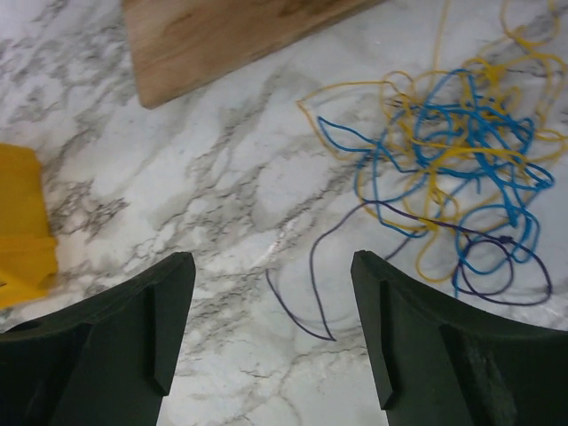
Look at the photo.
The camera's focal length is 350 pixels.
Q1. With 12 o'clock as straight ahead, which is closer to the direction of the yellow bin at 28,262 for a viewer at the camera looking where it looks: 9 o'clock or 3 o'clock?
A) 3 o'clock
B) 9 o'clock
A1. B

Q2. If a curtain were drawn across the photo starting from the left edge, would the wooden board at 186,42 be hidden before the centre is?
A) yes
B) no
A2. A

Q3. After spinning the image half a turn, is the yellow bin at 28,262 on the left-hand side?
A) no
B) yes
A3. A

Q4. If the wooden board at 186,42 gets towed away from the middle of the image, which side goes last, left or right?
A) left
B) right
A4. B

